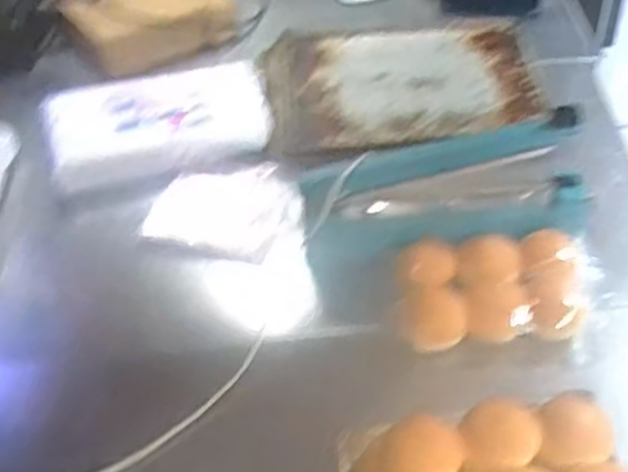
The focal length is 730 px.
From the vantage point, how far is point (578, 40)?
157.4cm

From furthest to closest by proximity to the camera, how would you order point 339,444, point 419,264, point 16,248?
point 16,248 > point 419,264 > point 339,444

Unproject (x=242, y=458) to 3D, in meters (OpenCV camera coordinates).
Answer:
(-0.079, 0.264, 0.876)

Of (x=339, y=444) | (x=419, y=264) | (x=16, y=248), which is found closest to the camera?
(x=339, y=444)

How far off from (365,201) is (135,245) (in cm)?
35.5

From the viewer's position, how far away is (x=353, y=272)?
1.046 m

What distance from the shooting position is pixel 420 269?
1.017 meters

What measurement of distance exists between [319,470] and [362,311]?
277mm

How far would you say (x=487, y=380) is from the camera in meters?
0.926

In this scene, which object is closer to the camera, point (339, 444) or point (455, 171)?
point (339, 444)

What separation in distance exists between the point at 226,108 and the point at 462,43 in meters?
0.457

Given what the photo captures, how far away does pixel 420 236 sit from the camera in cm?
104.5

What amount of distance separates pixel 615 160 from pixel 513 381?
0.480 meters

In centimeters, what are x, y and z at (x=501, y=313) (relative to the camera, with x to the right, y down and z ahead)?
(25.4, 10.3, 95.1)

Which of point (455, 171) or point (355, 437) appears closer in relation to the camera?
point (355, 437)

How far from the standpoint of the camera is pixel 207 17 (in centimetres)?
149.3

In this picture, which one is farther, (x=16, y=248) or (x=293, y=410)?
(x=16, y=248)

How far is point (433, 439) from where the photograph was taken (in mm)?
784

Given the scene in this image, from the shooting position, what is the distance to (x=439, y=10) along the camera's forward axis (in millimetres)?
1579

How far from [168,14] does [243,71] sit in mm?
200

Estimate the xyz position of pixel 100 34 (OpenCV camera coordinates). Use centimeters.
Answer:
(-35.8, -35.0, 143.8)

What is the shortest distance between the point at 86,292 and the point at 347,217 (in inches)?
15.24

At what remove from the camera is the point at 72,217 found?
1176 mm
